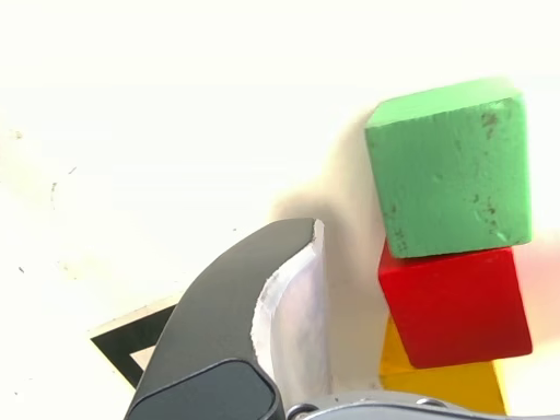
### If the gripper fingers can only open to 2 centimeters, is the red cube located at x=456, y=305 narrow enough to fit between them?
no

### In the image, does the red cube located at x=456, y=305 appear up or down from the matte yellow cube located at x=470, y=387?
up

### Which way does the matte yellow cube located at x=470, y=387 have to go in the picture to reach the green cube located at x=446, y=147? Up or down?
up

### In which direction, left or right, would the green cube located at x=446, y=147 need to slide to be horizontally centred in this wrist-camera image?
left

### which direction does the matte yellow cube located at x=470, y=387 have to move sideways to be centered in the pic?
left

